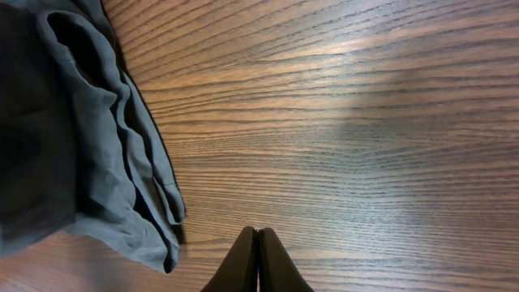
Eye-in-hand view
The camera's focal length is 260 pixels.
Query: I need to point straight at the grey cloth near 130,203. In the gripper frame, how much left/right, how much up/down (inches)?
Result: Left 5.5 in, down 4.2 in.
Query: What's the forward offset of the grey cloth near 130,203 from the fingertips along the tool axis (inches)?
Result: Approximately 6.3 in.
